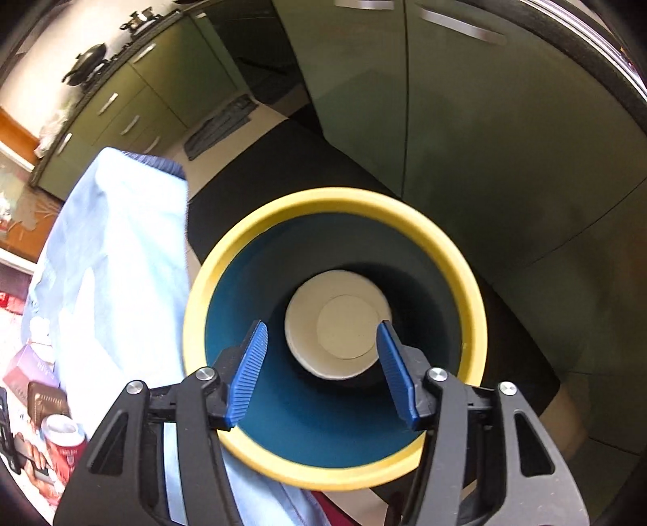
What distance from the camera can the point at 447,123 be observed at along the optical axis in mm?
376

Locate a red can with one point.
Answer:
(67, 441)

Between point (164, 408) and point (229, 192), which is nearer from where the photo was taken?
point (164, 408)

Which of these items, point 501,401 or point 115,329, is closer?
point 501,401

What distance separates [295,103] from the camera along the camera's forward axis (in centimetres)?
88.4

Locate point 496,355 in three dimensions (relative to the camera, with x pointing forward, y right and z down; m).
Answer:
(0.607, 0.561, 0.282)

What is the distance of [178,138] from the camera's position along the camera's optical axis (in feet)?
4.111

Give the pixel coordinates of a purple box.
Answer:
(30, 368)

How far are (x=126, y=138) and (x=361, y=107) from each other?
4.444ft

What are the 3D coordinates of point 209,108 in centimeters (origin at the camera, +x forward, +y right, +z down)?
(123.4, -69.5, -99.8)

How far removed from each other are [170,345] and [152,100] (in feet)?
4.935

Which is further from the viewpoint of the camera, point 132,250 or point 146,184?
point 146,184

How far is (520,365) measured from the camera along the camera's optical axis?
56.4 centimetres

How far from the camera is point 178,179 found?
0.289m

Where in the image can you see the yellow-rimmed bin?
(337, 429)

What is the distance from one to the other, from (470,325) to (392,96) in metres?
0.514

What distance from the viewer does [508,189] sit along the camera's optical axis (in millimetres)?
356

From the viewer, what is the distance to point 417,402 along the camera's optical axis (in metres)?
0.069

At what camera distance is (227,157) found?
45.53 inches

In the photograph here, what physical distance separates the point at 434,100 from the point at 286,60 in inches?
21.87
